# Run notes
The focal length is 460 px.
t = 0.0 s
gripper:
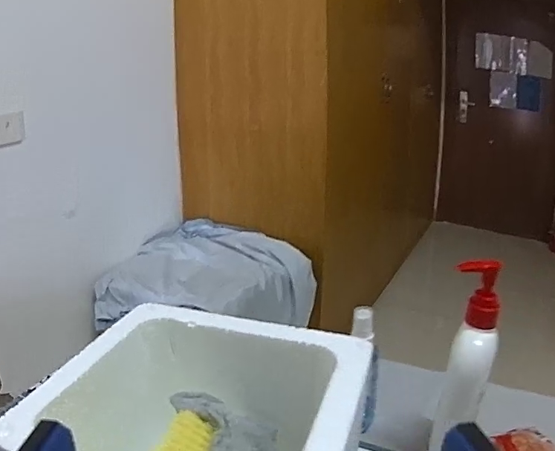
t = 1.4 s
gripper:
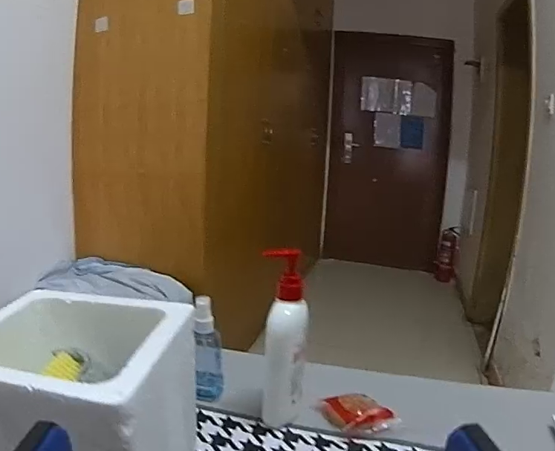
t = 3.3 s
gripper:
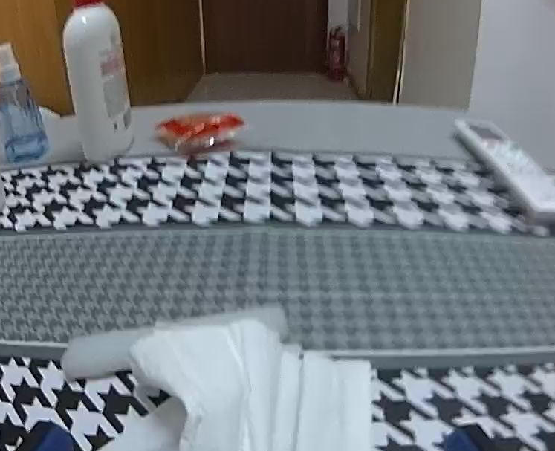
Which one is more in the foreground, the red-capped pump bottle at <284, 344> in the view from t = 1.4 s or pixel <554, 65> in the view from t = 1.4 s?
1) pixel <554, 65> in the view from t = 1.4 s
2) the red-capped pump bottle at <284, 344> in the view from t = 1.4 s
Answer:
2) the red-capped pump bottle at <284, 344> in the view from t = 1.4 s
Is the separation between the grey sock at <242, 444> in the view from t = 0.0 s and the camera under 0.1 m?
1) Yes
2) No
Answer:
2) No
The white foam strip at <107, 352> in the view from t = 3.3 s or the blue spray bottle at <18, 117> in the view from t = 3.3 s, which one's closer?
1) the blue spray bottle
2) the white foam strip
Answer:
2) the white foam strip
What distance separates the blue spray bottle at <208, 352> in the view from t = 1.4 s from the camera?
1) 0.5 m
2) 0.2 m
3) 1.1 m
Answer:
1) 0.5 m
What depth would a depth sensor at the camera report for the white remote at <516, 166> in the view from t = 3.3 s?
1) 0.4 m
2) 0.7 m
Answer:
1) 0.4 m
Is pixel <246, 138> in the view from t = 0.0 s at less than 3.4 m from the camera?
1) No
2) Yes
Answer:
2) Yes
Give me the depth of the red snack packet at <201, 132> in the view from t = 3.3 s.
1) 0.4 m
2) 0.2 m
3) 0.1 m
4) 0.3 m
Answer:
1) 0.4 m
